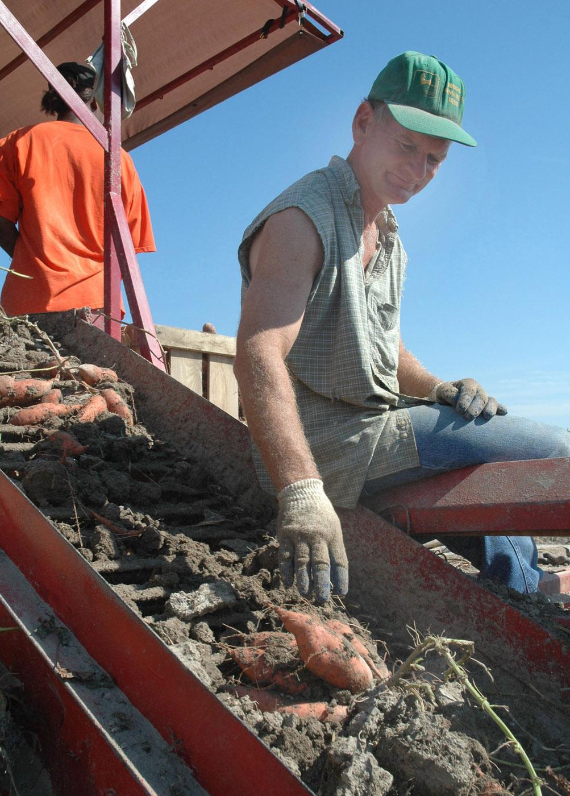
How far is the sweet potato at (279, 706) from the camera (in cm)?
138.9
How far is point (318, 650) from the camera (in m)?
1.45
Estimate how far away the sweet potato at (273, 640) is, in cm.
156.2
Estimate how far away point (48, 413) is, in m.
2.46
